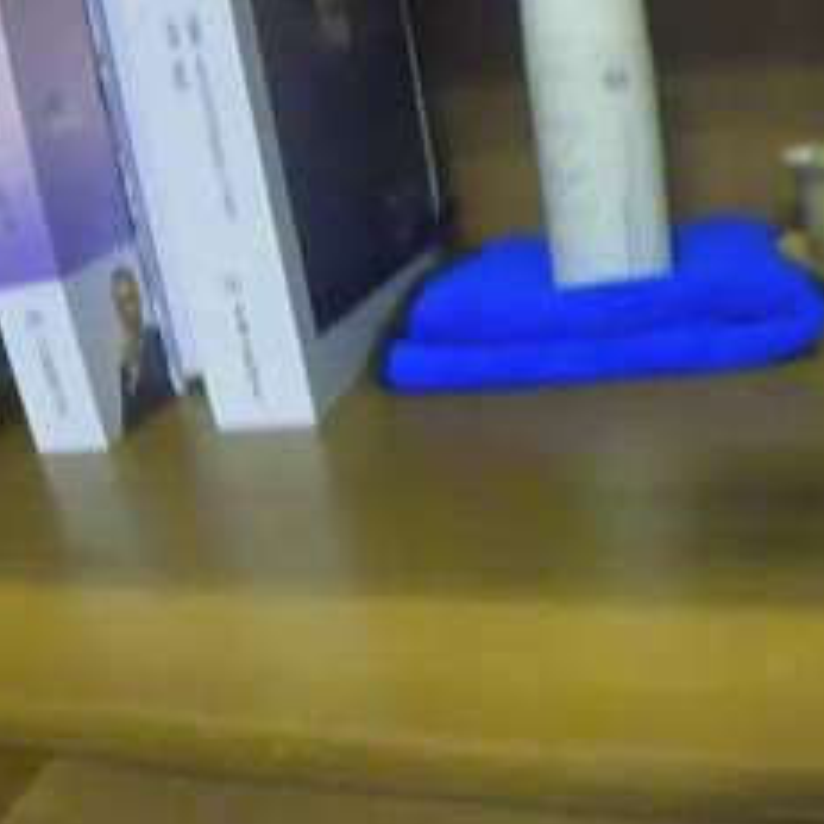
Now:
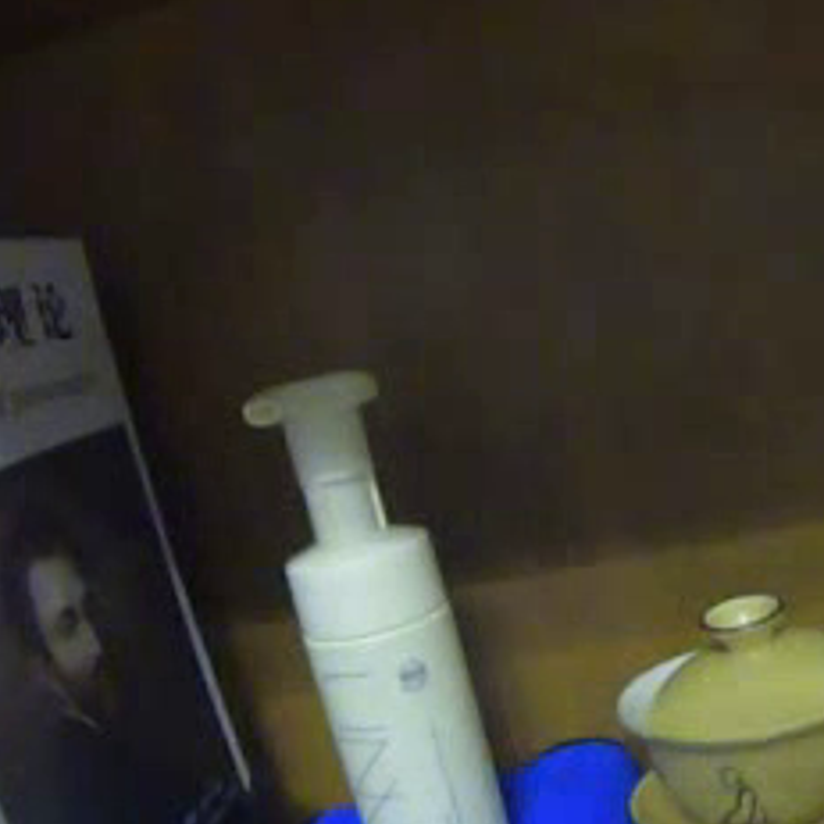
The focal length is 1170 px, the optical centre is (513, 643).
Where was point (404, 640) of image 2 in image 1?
[611, 54]
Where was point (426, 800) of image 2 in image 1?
[609, 181]
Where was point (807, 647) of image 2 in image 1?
out of view
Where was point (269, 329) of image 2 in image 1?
out of view
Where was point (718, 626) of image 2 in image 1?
out of view
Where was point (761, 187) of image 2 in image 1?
out of view
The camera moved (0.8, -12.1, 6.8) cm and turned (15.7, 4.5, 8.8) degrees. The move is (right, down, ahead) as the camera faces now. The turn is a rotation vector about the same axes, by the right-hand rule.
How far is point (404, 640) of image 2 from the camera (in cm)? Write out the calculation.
Match in image 1: (611, 54)
Lens distortion: too large to triangulate
Depth by eye ~ 32.3 cm
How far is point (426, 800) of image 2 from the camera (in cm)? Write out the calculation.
Match in image 1: (609, 181)
Lens distortion: too large to triangulate
Depth by eye ~ 33.5 cm
